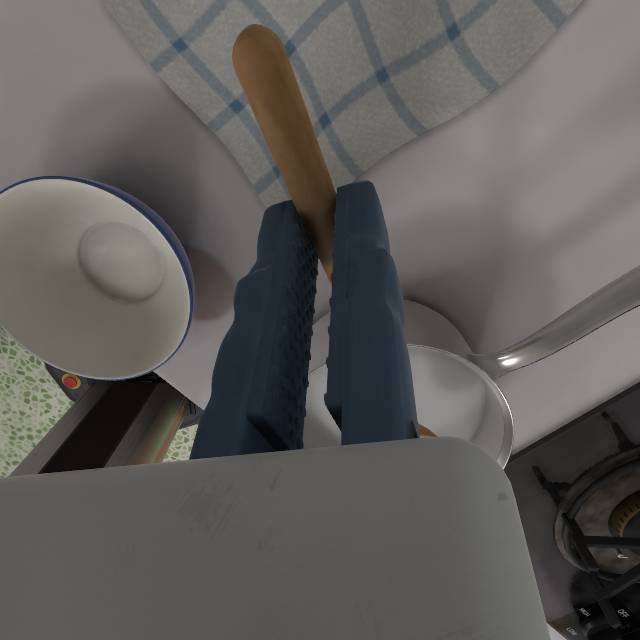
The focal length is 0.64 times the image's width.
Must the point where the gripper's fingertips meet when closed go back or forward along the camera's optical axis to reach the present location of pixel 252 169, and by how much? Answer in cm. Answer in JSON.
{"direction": "forward", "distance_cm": 17.9}

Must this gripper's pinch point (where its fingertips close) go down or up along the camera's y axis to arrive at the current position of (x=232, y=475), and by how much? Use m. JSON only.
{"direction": "down", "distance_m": 0.055}

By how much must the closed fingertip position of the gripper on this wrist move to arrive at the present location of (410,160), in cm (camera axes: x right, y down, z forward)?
(5.9, -8.5, 17.6)

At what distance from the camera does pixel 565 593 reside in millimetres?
517

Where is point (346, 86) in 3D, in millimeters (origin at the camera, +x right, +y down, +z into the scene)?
(18, -161, 288)

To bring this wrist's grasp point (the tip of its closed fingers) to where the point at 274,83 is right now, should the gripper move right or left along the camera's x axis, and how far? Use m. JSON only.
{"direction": "left", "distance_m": 0.018}

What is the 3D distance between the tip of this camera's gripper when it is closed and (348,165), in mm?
195

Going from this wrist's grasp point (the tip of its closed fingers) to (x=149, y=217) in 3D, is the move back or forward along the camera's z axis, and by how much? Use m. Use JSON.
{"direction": "forward", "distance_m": 0.131}

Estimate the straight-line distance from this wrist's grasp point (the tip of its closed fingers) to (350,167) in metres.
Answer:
0.195

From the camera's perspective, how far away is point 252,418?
0.260 ft

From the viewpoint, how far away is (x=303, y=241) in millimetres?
124

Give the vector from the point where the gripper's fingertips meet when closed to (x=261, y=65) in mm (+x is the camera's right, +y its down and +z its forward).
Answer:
(-20, -22, -42)

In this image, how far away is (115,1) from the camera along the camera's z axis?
268mm

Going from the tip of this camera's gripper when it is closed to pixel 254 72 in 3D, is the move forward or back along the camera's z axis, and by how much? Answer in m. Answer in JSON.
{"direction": "back", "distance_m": 0.041}

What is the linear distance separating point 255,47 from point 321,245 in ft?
0.184

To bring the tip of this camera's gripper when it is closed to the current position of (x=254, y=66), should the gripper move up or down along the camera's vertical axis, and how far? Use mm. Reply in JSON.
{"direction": "up", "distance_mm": 22}

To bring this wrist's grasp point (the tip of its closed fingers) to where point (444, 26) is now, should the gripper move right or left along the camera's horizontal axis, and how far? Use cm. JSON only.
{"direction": "right", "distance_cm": 7.3}

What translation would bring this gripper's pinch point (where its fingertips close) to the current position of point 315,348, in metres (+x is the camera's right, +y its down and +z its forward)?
(-0.011, 0.055, 0.186)

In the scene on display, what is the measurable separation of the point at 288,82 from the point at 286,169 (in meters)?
0.021
